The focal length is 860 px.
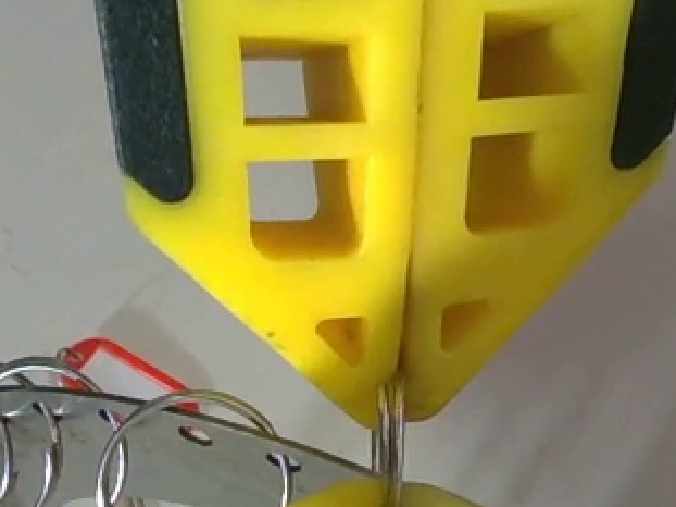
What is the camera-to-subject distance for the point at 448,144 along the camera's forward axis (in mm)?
76

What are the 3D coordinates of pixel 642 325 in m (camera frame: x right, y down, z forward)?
(0.129, 0.030, 0.356)

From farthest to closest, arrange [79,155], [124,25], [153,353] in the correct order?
[79,155], [153,353], [124,25]

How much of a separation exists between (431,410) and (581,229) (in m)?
0.024

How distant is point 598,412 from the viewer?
32.5cm

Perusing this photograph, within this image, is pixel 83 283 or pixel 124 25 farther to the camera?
pixel 83 283

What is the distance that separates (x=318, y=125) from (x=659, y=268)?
1.112 feet

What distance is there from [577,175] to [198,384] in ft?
0.760

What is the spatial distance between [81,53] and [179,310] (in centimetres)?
13.7

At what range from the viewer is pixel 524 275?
3.30 inches

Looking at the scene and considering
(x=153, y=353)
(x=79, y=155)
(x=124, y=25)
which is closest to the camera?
(x=124, y=25)

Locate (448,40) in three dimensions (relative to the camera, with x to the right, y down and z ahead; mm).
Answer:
(9, -18, 72)

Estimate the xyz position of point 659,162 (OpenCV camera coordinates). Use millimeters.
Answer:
(31, -9, 81)

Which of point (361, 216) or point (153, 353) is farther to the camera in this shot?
point (153, 353)

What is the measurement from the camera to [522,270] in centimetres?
8.4

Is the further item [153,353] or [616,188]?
[153,353]

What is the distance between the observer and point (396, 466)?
0.088 m

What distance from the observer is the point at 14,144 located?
1.108ft

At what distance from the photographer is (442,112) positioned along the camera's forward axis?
75 millimetres

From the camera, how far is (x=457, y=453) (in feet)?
0.989

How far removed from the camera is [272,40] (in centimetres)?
7.0

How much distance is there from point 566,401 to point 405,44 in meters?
0.276
